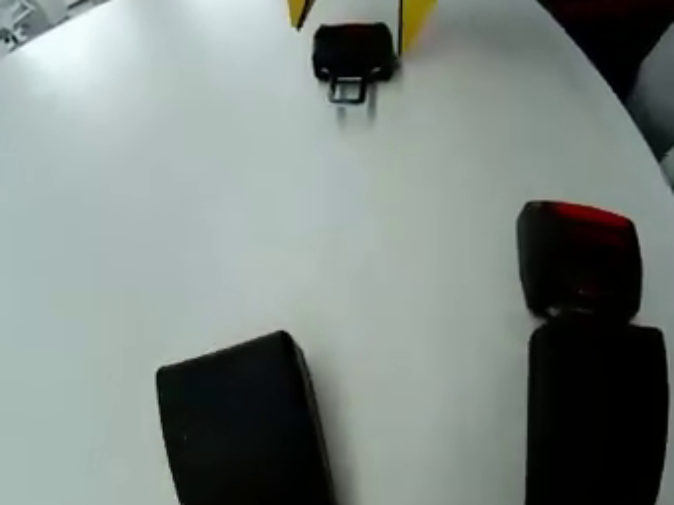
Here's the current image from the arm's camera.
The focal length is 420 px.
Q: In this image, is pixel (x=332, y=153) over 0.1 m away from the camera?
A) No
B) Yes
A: B) Yes
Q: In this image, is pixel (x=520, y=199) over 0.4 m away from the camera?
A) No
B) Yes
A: A) No
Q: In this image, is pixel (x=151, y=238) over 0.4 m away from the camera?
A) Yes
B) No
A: B) No
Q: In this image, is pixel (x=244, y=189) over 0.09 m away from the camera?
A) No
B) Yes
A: B) Yes
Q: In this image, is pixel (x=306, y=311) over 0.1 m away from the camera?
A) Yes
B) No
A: A) Yes
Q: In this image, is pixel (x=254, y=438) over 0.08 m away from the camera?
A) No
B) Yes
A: B) Yes
